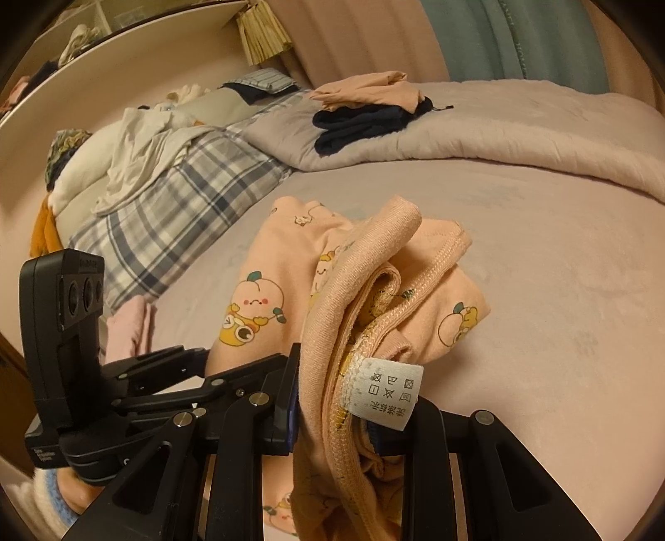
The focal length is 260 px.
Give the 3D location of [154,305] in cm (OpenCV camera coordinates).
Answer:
(-41.7, 5.5, 50.8)

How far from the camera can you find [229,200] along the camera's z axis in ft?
2.053

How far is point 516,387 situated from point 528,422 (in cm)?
3.3

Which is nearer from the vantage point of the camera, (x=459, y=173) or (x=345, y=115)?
(x=459, y=173)

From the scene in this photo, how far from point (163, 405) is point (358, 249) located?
107mm

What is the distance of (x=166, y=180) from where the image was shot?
55.7 centimetres

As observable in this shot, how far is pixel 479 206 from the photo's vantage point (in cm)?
32.1

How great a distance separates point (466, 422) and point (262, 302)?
126 millimetres

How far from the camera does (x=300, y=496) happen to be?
0.079 meters

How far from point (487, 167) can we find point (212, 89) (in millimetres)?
1248

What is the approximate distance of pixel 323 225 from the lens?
18.4cm

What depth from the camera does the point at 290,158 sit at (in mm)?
690

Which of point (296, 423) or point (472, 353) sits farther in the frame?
point (472, 353)

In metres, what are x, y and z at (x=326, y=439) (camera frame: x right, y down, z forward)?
(-0.001, 0.054, 0.076)

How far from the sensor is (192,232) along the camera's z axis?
56.8cm

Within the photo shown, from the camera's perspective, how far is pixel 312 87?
3.754 ft

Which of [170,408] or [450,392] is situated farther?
[450,392]

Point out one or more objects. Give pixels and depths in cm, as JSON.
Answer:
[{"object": "plaid blanket", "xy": [166, 216], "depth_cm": 53.5}, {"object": "white care label", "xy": [389, 393], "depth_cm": 7.0}, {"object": "garment", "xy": [266, 291], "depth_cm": 15.5}]
